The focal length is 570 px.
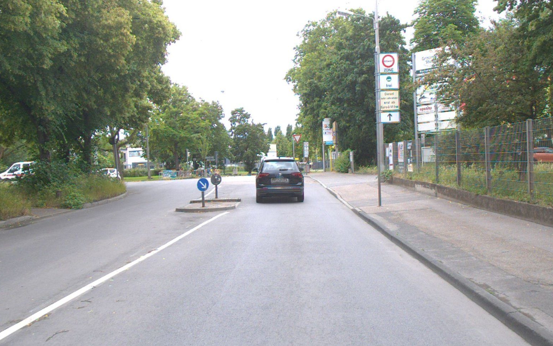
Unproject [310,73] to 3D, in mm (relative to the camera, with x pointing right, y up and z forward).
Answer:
(3602, 9982, 60166)

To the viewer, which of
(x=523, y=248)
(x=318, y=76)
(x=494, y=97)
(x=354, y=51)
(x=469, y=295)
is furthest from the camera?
(x=318, y=76)

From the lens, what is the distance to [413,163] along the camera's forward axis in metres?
22.9

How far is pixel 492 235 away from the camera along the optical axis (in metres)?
10.4

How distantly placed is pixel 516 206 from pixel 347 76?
3149cm

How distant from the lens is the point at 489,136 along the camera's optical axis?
14.3 m

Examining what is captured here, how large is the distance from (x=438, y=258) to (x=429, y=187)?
11.4 m

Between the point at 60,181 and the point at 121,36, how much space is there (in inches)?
258

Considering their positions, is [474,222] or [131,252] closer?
[131,252]

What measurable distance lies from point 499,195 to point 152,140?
63.2 metres

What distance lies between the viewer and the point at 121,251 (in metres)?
10.7

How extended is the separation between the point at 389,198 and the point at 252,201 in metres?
5.33

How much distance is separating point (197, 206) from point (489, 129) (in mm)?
9928

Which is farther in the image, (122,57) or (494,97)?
(122,57)

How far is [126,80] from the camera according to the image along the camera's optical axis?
29.3 m

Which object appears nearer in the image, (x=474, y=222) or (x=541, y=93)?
(x=474, y=222)

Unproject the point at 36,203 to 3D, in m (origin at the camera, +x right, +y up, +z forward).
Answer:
(-9.16, -1.10, 22.03)

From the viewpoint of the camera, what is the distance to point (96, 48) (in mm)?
22103

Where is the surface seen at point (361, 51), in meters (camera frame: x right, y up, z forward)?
(6.31, 8.58, 42.40)

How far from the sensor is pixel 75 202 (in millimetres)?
22085

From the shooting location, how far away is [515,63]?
14.0 meters

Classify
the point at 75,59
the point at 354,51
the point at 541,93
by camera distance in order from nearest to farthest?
the point at 541,93 → the point at 75,59 → the point at 354,51

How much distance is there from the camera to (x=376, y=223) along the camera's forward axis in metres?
14.0
